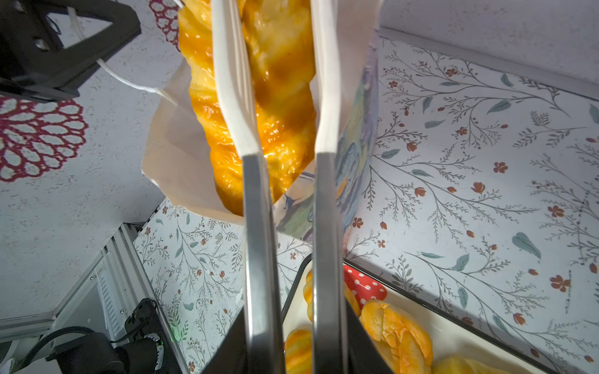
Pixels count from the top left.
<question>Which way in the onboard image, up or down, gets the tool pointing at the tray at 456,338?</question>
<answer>down</answer>
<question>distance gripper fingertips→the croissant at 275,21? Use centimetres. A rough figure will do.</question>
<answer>12 cm</answer>
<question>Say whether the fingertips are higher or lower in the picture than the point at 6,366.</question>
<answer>higher</answer>
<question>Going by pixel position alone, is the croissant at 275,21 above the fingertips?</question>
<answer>yes</answer>
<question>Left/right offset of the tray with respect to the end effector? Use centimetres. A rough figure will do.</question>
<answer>20 cm right</answer>
